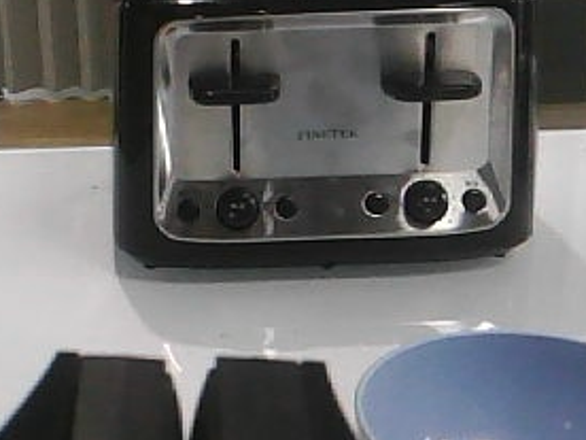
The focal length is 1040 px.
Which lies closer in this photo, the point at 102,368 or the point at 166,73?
the point at 102,368

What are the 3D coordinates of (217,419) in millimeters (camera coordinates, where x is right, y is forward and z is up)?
(-7, 102, -19)

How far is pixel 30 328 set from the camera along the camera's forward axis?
22.89 inches

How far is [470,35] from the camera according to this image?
619mm

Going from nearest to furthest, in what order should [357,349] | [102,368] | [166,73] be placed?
[102,368]
[357,349]
[166,73]

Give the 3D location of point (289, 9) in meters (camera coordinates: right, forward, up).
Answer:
(-0.002, 0.600, 0.121)

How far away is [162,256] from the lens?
2.096ft

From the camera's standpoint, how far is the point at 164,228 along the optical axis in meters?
0.630

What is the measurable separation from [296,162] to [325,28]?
3.23 inches

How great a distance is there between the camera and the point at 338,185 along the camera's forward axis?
25.15 inches

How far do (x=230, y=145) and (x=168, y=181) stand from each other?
1.72 inches

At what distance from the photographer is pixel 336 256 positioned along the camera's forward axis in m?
0.646

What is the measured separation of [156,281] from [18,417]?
547 mm

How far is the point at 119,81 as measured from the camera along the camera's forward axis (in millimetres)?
607

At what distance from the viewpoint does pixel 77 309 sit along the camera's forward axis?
1.987 feet

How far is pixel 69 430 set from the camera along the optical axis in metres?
0.098

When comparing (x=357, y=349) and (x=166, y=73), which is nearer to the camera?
(x=357, y=349)

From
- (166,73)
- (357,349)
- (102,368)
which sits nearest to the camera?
(102,368)

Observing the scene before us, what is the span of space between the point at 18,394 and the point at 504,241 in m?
0.312

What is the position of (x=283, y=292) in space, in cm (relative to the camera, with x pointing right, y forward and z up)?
(-0.6, 63.1, -4.4)

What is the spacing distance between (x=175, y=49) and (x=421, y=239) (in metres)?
0.189

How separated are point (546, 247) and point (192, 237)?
9.33 inches
